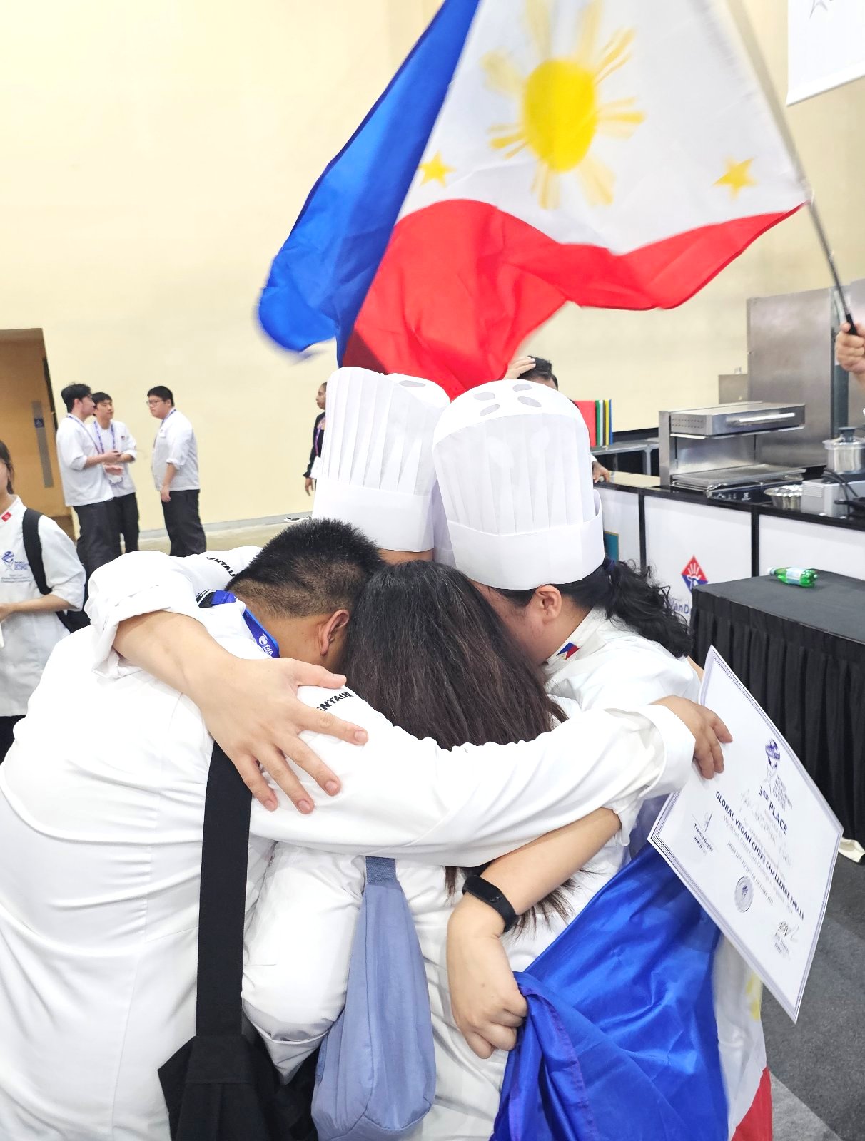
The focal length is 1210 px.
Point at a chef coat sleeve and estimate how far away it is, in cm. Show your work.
Location: (474, 783)
Edges: (255, 810), (689, 759)
Size in pixels = sqrt((689 - 255)^2 + (810 - 759)^2) = 437 px
True size: about 48.3 cm
Distance = focal length * true size / size in pixels = 1210 * 48.3 / 437 = 133.7 cm
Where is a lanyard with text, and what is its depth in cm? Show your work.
Location: (248, 619)
Edges: (207, 591), (278, 650)
Size in pixels = sqrt((278 - 207)^2 + (650 - 591)^2) = 92 px
True size: about 12.2 cm
Distance = focal length * true size / size in pixels = 1210 * 12.2 / 92 = 160.5 cm
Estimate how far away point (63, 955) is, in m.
1.340
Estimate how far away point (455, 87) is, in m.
2.371
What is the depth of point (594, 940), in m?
1.350
